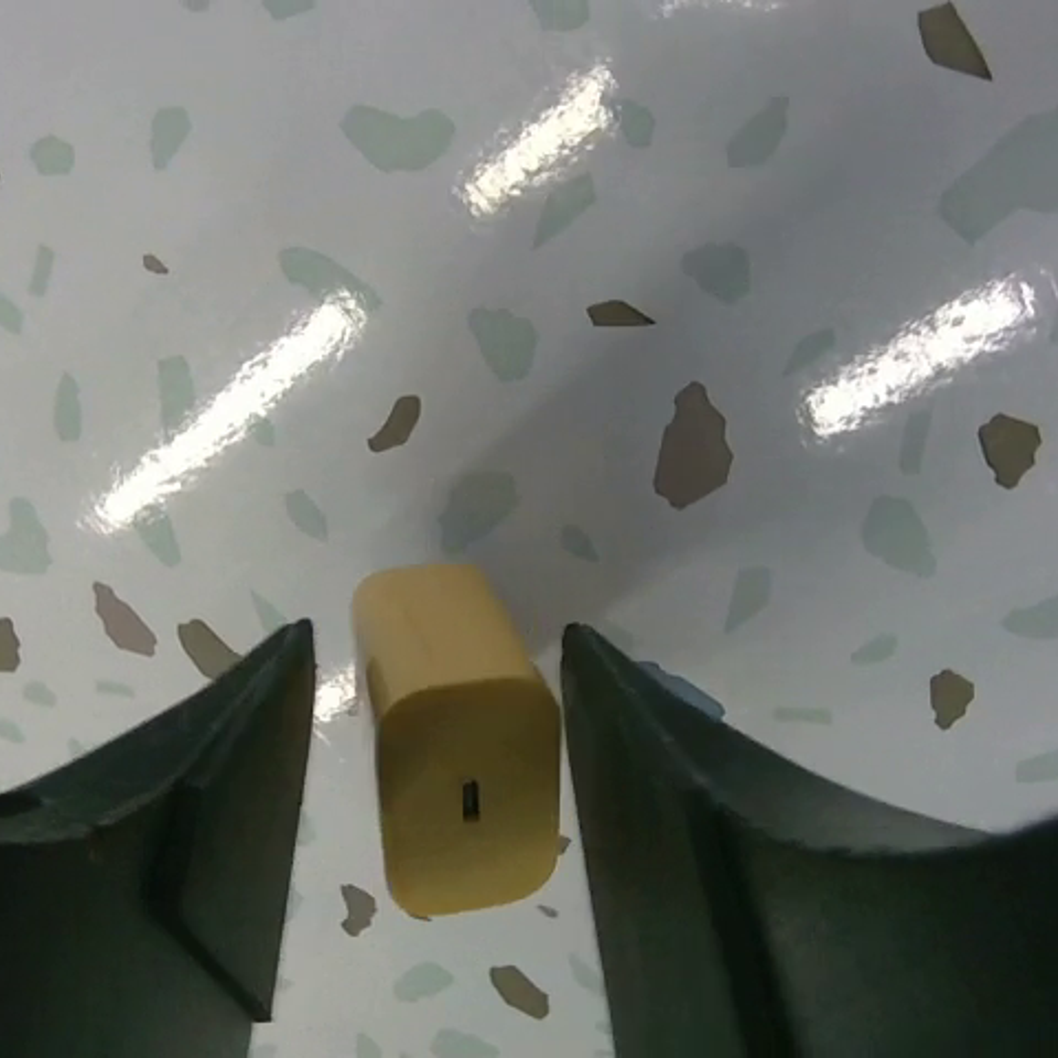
- Does the yellow plug fit in 0.046 meters of space side to side?
A: Yes
B: No
- A: Yes
- Need the yellow plug's length.
A: 0.205 meters
B: 0.057 meters
C: 0.108 meters
- B: 0.057 meters
- Estimate depth: the yellow plug.
A: 0.078 meters
B: 0.050 meters
C: 0.122 meters
D: 0.032 meters
- C: 0.122 meters
